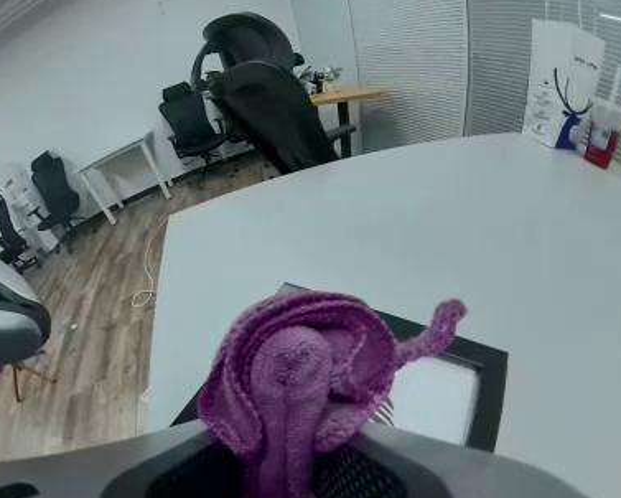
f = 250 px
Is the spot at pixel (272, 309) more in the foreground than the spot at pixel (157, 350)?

yes

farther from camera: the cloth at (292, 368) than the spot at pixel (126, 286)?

no

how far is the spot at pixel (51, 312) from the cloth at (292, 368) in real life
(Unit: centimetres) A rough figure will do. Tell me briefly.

The distance is about 254 centimeters.

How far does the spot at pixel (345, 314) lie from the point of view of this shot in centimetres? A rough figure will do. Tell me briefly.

Depth: 9 centimeters.

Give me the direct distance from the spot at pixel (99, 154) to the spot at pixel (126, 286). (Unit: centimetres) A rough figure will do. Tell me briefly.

Close to 218 centimeters.

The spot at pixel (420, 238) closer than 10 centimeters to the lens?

no

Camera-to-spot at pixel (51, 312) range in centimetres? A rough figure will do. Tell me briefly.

Roughly 139 centimeters from the viewpoint.

